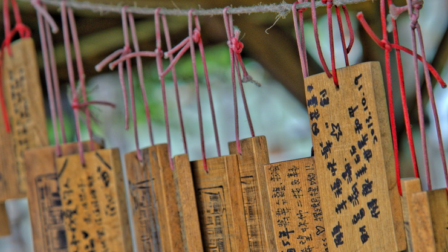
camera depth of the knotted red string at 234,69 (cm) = 52.2
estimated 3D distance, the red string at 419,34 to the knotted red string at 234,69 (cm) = 11.9
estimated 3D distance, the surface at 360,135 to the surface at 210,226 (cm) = 12.1
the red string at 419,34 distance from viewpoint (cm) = 45.9
